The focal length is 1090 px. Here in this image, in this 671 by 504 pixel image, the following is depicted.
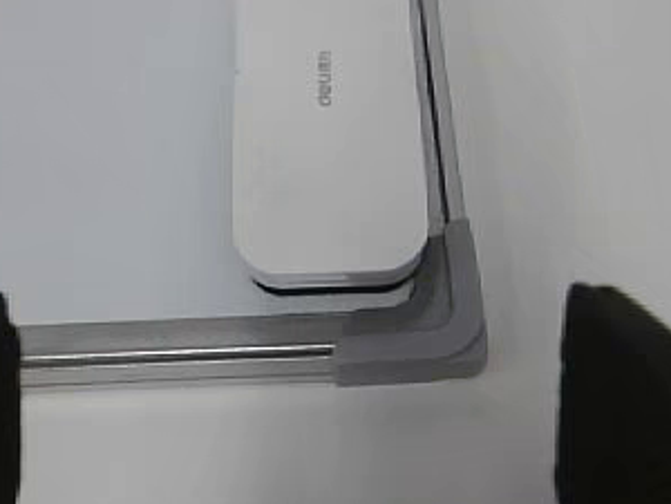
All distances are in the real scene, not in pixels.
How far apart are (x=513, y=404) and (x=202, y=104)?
14.9 centimetres

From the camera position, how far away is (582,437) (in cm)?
11.4

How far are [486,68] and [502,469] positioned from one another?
0.15m

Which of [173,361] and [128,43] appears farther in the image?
[128,43]

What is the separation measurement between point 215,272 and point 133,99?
3.08 inches

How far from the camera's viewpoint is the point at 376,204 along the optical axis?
33.4 cm

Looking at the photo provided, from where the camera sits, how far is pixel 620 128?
15.19 inches

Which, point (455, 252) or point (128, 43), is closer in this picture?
point (455, 252)

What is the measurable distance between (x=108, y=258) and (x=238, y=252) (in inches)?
2.21

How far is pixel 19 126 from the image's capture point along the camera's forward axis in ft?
1.27

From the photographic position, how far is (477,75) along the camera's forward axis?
0.40 m

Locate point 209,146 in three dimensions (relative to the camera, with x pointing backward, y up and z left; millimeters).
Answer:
(-381, 37, 44)

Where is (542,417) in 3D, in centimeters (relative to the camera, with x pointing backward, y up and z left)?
(-33.8, -4.9, -6.2)

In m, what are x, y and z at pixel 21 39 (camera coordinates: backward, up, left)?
(-0.407, 0.080, 0.119)

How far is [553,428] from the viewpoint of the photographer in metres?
0.34

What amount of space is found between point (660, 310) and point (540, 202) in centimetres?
5.1

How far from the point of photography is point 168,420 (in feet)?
1.12

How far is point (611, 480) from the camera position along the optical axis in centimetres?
10.7

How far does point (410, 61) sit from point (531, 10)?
0.08 metres

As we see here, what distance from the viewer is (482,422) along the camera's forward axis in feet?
1.11
